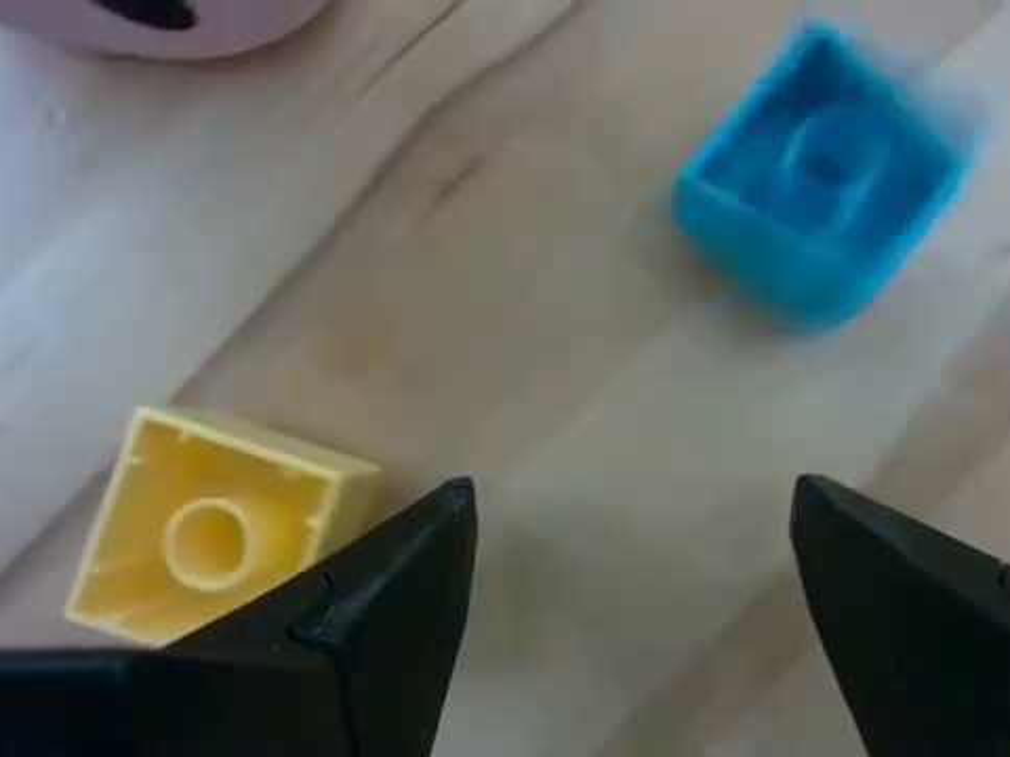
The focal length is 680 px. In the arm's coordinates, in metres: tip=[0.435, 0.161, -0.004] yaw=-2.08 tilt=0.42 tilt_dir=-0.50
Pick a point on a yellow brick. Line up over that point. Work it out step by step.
Yellow brick: pixel (213, 524)
Where the gripper would land: (635, 498)
Offset right in the picture ≈ -0.063 m
Offset up in the picture ≈ -0.002 m
Picture right, in the arm's axes = (cos(yaw), sin(yaw)) = (cos(-2.08), sin(-2.08)) = (-0.487, -0.873)
Picture up, in the arm's axes = (-sin(yaw), cos(yaw)) = (0.873, -0.487)
Move = offset right · picture right + offset up · picture up = -0.063 · (-0.487, -0.873) + (-0.002) · (0.873, -0.487) = (0.029, 0.056) m
New position = tip + move = (0.435, 0.161) + (0.029, 0.056) = (0.464, 0.217) m
Distance to move = √(0.029² + 0.056²) = 0.063 m
Lined up before the move (within 0.02 m)? 0.063 ≥ 0.02, so no
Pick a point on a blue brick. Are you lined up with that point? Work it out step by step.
Blue brick: pixel (819, 173)
Where the gripper would land: (635, 498)
Offset right in the picture ≈ 0.028 m
Offset up in the picture ≈ 0.051 m
Picture right, in the arm's axes = (cos(yaw), sin(yaw)) = (cos(-2.08), sin(-2.08)) = (-0.487, -0.873)
Picture up, in the arm's axes = (-sin(yaw), cos(yaw)) = (0.873, -0.487)
Move = offset right · picture right + offset up · picture up = 0.028 · (-0.487, -0.873) + 0.051 · (0.873, -0.487) = (0.031, -0.049) m
New position = tip + move = (0.435, 0.161) + (0.031, -0.049) = (0.466, 0.112) m
Distance to move = √(0.031² + (-0.049)²) = 0.058 m
Lined up (within 0.02 m)? 0.058 ≥ 0.02, so no
